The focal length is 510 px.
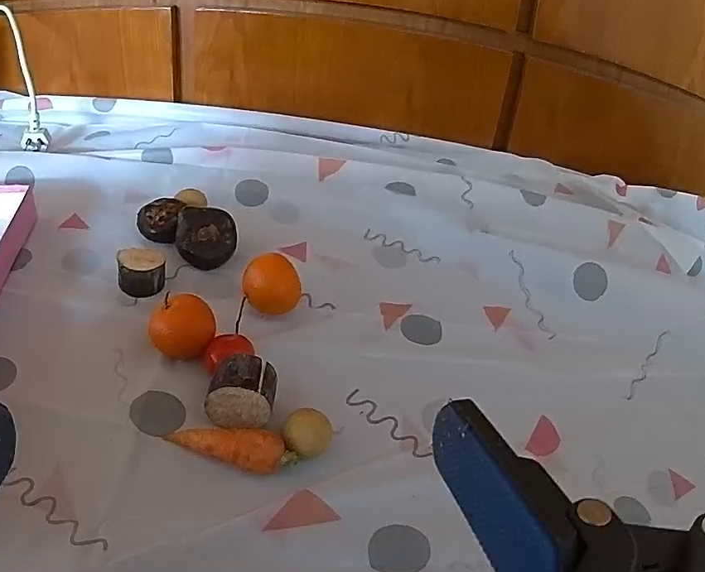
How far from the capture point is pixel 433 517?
24.1 centimetres

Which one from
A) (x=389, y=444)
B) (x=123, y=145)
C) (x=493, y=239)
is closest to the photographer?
(x=389, y=444)

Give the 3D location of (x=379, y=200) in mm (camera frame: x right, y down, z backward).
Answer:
(26, -77, -465)

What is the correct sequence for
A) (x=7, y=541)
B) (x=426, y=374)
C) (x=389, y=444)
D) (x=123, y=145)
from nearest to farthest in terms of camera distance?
(x=7, y=541) < (x=389, y=444) < (x=426, y=374) < (x=123, y=145)

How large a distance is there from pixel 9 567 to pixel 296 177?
39.0 cm

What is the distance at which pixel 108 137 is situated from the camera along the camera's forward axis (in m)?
0.500

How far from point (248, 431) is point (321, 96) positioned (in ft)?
1.391

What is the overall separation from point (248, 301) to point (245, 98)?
1.055 ft

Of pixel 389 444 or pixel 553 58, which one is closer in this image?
pixel 389 444

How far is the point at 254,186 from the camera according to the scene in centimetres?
45.5

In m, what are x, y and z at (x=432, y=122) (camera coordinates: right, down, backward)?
(0.100, -0.186, -0.574)

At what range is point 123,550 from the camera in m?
0.189

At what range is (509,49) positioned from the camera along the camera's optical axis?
52.2 cm

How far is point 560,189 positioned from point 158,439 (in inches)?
20.55

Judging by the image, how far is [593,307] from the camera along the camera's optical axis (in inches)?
15.58

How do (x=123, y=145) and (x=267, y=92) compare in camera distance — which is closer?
(x=123, y=145)

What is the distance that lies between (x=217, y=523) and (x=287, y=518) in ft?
0.108

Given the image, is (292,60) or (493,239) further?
(292,60)

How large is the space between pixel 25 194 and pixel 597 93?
627 mm

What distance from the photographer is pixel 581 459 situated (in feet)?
0.945

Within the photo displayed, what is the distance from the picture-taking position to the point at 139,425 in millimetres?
247

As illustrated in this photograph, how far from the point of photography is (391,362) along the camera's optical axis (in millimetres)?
329

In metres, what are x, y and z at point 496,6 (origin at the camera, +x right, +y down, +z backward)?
(0.177, -0.298, -0.490)
